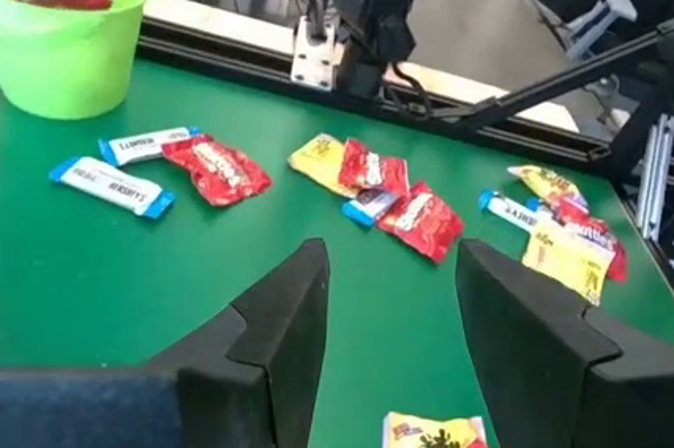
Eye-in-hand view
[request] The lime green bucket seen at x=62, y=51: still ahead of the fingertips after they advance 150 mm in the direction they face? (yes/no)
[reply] Yes.
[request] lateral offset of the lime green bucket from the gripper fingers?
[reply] Maybe 250 mm to the left.
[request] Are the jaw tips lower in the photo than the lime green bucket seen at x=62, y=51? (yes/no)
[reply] Yes.
